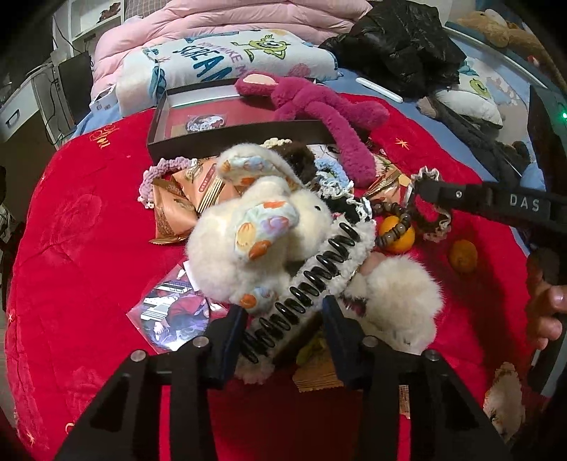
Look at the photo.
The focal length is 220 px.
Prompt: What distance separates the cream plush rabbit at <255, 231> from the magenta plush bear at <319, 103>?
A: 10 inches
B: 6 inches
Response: A

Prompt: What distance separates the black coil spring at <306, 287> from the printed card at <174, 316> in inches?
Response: 4 inches

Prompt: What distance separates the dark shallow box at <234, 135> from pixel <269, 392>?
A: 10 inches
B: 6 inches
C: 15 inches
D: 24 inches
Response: A

